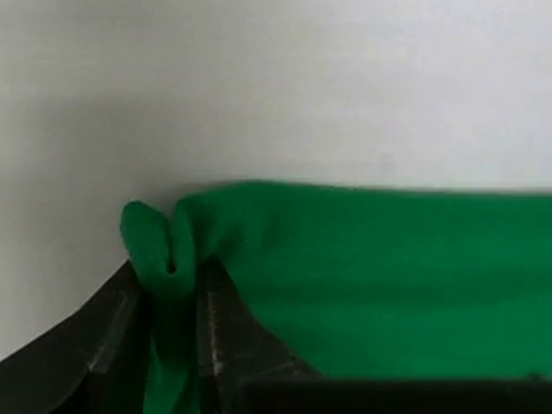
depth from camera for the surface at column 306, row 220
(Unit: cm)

14.6 cm

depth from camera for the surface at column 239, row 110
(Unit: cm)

12.9 cm

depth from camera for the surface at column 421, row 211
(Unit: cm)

14.9 cm

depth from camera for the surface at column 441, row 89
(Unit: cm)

13.1 cm

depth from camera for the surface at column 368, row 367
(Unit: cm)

16.8 cm

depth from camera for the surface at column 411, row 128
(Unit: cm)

13.5 cm

